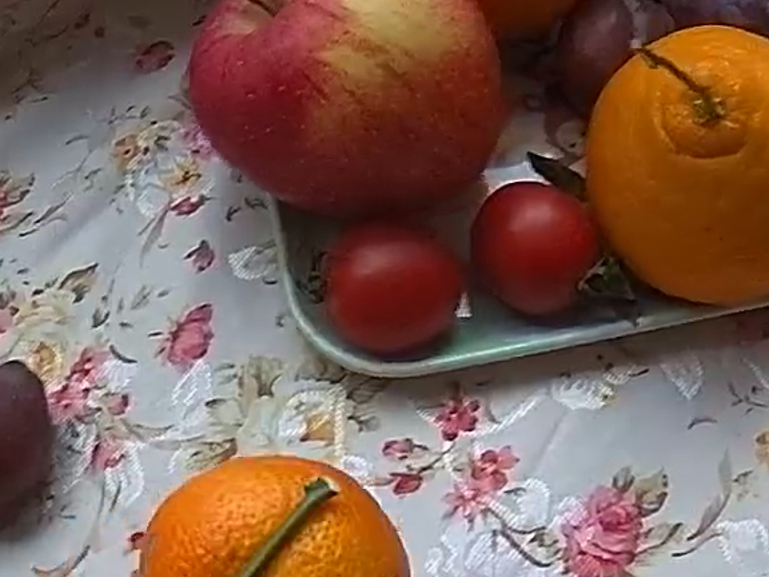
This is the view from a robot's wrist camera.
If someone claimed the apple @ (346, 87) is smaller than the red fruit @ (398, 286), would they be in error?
yes

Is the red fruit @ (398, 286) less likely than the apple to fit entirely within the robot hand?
no

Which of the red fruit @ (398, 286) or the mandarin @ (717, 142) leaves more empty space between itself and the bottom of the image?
the mandarin

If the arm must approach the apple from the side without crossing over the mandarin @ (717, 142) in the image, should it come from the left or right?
left

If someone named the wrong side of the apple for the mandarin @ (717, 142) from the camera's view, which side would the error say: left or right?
left

